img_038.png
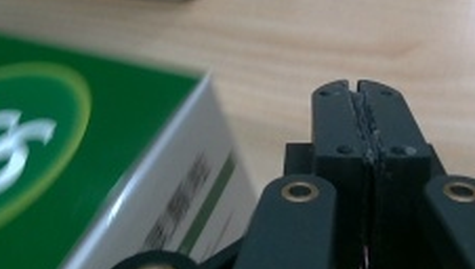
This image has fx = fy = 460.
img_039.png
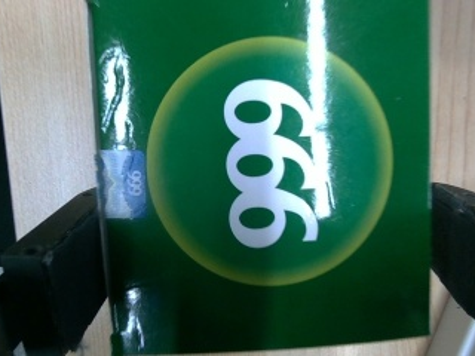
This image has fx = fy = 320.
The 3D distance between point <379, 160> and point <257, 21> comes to 4 cm.
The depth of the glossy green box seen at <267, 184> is 7 cm.
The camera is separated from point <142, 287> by 7 cm.
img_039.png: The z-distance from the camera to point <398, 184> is 7 cm.
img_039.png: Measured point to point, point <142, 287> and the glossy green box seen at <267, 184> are 3 cm apart.
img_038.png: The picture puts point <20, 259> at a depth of 9 cm.
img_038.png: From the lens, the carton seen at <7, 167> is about 11 cm away.
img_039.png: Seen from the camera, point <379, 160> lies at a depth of 7 cm.
